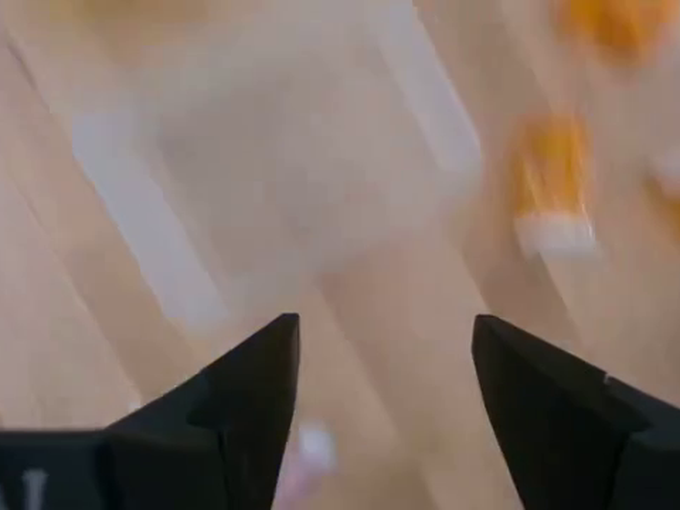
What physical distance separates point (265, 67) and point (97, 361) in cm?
22.0

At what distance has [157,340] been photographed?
30.4cm

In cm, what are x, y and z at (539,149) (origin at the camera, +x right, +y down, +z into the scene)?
(12.3, -6.5, 28.3)

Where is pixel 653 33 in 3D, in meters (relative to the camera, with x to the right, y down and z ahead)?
(0.194, -0.137, 0.281)

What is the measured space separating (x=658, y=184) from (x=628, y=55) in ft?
0.285

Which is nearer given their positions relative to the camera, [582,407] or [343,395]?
[582,407]

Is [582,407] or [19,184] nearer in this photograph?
[582,407]

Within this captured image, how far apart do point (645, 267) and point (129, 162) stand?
0.349m

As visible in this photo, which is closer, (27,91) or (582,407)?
(582,407)

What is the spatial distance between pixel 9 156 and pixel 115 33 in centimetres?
10.2

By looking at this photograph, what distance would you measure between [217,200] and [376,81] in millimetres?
126

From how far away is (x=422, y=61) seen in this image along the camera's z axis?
0.293 m

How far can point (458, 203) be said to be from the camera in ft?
0.992

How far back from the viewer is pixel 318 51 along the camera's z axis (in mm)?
289

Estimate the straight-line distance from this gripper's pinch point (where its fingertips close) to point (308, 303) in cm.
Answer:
19.9

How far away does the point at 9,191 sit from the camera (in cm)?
29.1

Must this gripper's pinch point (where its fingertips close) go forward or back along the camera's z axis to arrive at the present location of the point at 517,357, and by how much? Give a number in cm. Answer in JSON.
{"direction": "back", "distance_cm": 2.6}

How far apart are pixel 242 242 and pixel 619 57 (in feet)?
0.896

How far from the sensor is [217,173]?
294 mm

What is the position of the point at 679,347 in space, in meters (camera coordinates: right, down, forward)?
(0.238, 0.065, 0.318)

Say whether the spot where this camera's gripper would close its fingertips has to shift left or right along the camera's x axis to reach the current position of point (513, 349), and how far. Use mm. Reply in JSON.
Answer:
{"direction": "right", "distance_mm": 21}

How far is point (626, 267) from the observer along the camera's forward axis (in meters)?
0.311

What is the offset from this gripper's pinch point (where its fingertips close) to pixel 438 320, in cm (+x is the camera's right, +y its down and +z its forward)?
(5.5, 2.5, 20.1)

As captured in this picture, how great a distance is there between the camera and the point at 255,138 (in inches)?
11.54

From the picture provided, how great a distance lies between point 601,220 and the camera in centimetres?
30.7
